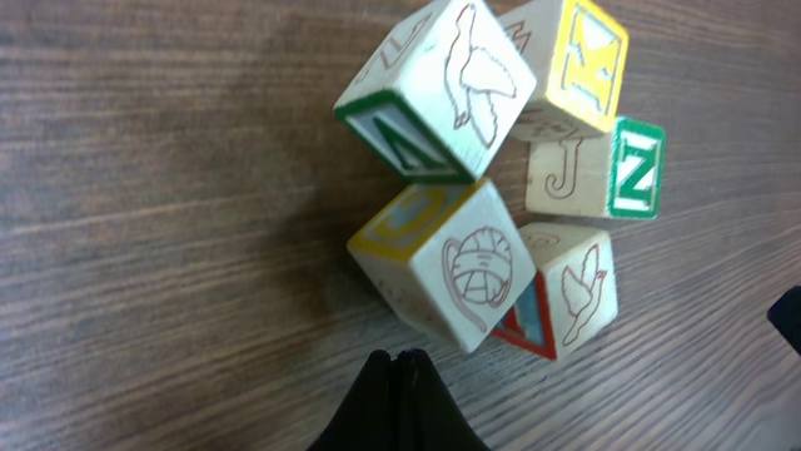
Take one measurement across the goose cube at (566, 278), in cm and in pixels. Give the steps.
Actual size ≈ 3.9 cm
Edge pixels: (546, 356), (580, 226)
Size in the image = √((580 - 546)² + (356 - 226)²) = 134 px
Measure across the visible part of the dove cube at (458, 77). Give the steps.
Actual size ≈ 4.0 cm
Edge pixels: (384, 158), (502, 32)
Size in the image = √((502 - 384)² + (158 - 32)²) = 173 px
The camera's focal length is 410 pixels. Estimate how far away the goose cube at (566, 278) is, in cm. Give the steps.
Distance from the camera = focal length · actual size / size in the image = 410 · 3.9 / 134 = 11.9 cm
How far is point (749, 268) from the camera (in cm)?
26.1
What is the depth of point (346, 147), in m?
0.104
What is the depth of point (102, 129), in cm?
7.7
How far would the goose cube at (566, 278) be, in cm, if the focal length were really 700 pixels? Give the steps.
Distance from the camera = focal length · actual size / size in the image = 700 · 3.9 / 134 = 20.4 cm
